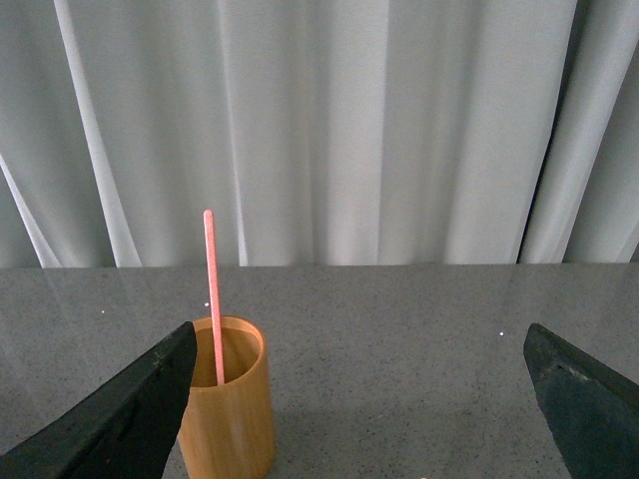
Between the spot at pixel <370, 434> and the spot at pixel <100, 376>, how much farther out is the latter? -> About 6.5 cm.
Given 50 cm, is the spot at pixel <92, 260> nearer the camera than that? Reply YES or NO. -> NO
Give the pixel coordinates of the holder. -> <228, 398>
